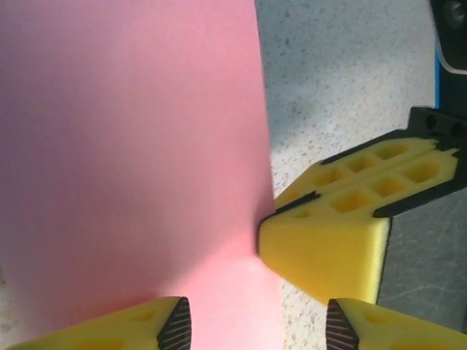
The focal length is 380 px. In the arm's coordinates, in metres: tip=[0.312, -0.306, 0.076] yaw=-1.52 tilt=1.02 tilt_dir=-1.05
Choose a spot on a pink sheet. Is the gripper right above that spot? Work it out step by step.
Pink sheet: at (104, 86)
Where the gripper would land: (106, 268)
Offset right in the image ≈ -0.016 m
Offset up in the image ≈ 0.058 m
Image right, in the arm's axes = (cos(yaw), sin(yaw)) = (cos(-1.52), sin(-1.52)) = (0.051, -0.999)
Image up, in the arm's axes = (-sin(yaw), cos(yaw)) = (0.999, 0.051)
Move = offset right · image right + offset up · image up = -0.016 · (0.051, -0.999) + 0.058 · (0.999, 0.051) = (0.057, 0.019) m
Goal = tip + move = (0.312, -0.306) + (0.057, 0.019) = (0.369, -0.287) m
Distance to move = √(0.057² + 0.019²) = 0.060 m
Lined up (within 0.02 m)? 0.060 ≥ 0.02, so no
